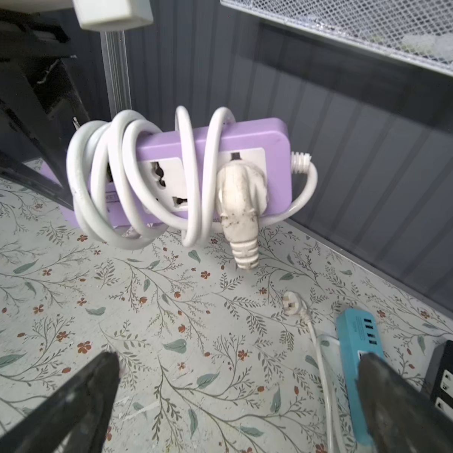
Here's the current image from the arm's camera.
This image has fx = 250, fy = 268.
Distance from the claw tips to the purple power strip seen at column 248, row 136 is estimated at 10.1 centimeters.
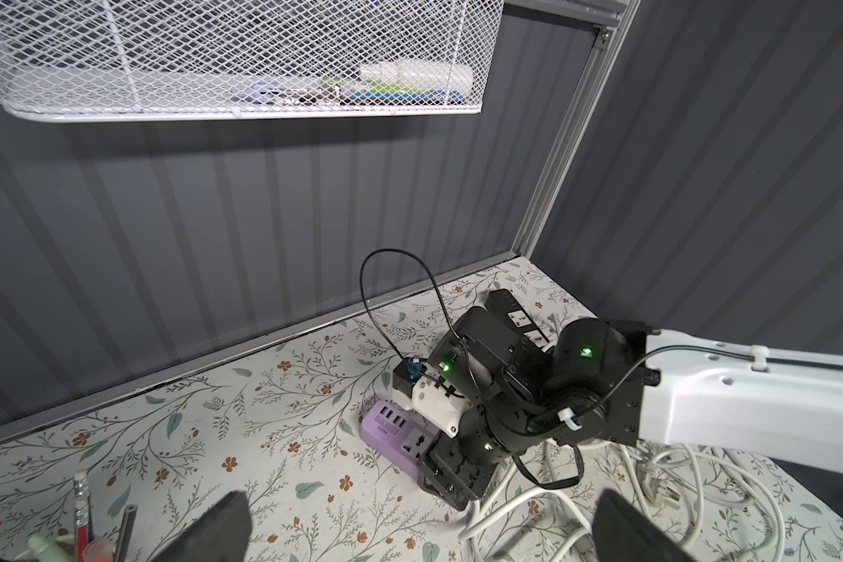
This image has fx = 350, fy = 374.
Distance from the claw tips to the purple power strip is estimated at 37.5 centimeters.
